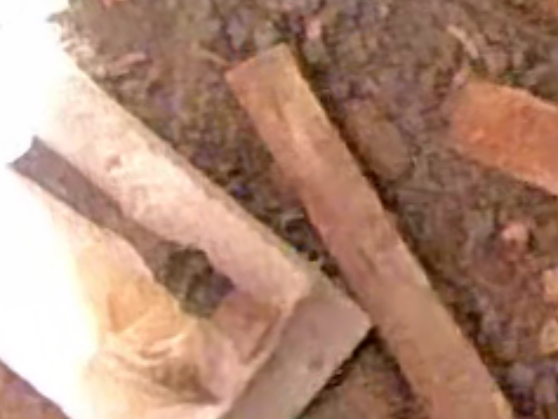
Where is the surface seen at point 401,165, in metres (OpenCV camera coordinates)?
(0.099, -0.035, 1.230)

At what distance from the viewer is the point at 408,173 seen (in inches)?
48.46

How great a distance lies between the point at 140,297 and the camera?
3.594 feet

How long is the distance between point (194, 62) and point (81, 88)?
16.7cm

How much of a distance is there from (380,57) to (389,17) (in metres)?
0.033

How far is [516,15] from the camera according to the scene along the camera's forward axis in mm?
1211

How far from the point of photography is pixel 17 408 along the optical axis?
126.9cm

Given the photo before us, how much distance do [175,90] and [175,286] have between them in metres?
0.247

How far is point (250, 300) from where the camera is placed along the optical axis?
1.101m

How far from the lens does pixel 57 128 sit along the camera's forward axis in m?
1.105

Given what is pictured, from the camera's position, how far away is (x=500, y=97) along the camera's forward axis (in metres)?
1.222

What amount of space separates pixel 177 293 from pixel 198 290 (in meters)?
0.018

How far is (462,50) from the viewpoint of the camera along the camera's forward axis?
4.009 ft

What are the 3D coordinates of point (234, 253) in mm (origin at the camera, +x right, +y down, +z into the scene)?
(-32, 32, 1105)

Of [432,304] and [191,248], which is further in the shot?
[432,304]

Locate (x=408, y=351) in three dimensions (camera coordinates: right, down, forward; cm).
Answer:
(10.5, 11.5, 123.5)

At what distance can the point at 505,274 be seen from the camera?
48.30 inches

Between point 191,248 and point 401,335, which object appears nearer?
point 191,248

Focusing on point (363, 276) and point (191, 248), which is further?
point (363, 276)

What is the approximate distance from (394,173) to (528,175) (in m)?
0.108

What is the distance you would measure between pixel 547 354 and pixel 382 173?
0.197 m
